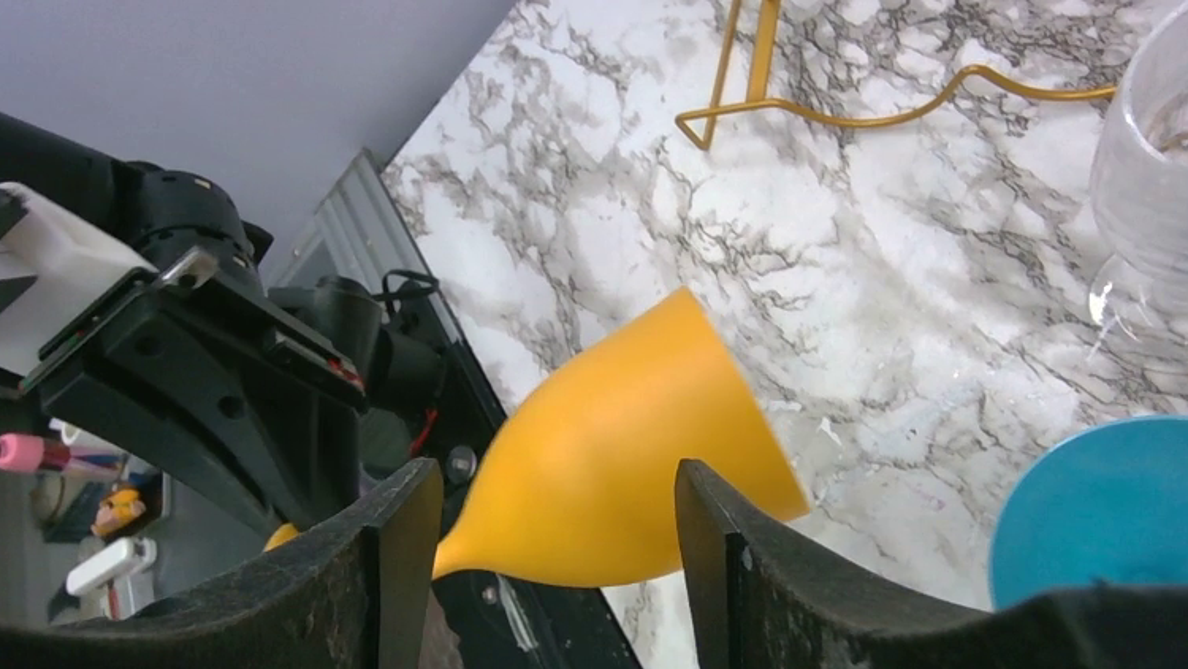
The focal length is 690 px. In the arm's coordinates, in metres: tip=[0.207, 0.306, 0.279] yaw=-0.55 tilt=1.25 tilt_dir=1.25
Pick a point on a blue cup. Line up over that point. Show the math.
Blue cup: pixel (1128, 506)
Spot straight below the gripper: (860, 546)
Gap right in the image ≈ 0.109 m
Gap up in the image ≈ 0.002 m
Image right, in the arm's axes = (cos(yaw), sin(yaw)) = (cos(-0.55), sin(-0.55)) = (0.853, -0.523)
Image up, in the arm's axes = (-sin(yaw), cos(yaw)) = (0.523, 0.853)
Move = gap right · image right + gap up · image up = 0.109 · (0.853, -0.523) + 0.002 · (0.523, 0.853) = (0.094, -0.055) m
Goal = tip + move = (0.207, 0.306) + (0.094, -0.055) = (0.301, 0.251) m
Distance to move = √(0.094² + (-0.055)²) = 0.109 m
Lined up before moving (within 0.02 m)? 0.109 ≥ 0.02, so no
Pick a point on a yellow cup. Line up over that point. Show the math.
Yellow cup: pixel (643, 405)
Spot straight below the gripper: (860, 546)
Gap right in the image ≈ -0.005 m
Gap up in the image ≈ 0.027 m
Image right, in the arm's axes = (cos(yaw), sin(yaw)) = (cos(-0.55), sin(-0.55)) = (0.853, -0.523)
Image up, in the arm's axes = (-sin(yaw), cos(yaw)) = (0.523, 0.853)
Move = gap right · image right + gap up · image up = -0.005 · (0.853, -0.523) + 0.027 · (0.523, 0.853) = (0.010, 0.026) m
Goal = tip + move = (0.207, 0.306) + (0.010, 0.026) = (0.217, 0.332) m
Distance to move = √(0.010² + 0.026²) = 0.028 m
Lined up before moving (within 0.02 m)? 0.028 ≥ 0.02, so no
